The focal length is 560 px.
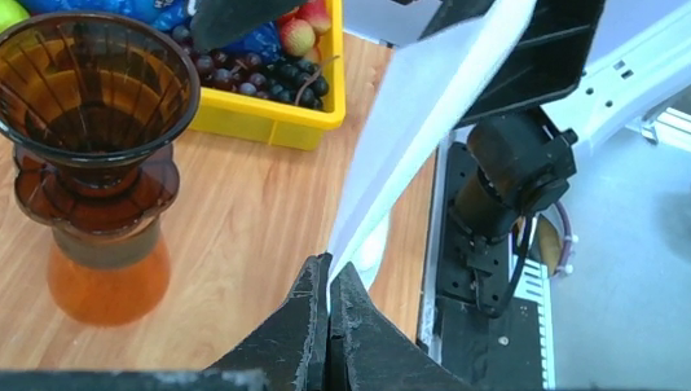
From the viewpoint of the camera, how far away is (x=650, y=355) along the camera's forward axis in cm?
54.6

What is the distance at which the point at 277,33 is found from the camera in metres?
0.58

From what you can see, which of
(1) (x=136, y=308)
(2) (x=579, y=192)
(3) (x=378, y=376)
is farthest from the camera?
(2) (x=579, y=192)

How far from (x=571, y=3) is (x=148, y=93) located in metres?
0.24

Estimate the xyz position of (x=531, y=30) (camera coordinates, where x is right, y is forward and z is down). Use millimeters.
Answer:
(57, 175, -51)

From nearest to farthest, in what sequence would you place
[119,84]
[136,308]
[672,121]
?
[119,84], [136,308], [672,121]

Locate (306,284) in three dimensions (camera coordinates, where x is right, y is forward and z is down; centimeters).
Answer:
(-0.8, 11.9, 1.9)

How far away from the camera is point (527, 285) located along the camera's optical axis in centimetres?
55.2

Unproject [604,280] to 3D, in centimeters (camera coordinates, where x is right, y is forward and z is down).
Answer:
(27.2, 58.9, 8.9)

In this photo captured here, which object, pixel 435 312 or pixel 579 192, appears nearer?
pixel 435 312

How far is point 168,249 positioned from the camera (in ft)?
1.52

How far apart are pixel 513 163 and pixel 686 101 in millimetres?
2606

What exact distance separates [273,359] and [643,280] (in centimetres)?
62.4

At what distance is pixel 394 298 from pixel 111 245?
25.9cm

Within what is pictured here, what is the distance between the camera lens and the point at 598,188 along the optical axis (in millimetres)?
676

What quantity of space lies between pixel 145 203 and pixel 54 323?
0.483 ft

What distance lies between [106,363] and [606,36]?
0.70 m

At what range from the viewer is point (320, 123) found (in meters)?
0.52

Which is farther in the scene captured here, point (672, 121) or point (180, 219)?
point (672, 121)

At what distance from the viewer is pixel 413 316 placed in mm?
497

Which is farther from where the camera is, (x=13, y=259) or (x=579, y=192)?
(x=579, y=192)

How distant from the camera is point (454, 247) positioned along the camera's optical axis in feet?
1.78

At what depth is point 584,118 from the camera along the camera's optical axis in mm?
454
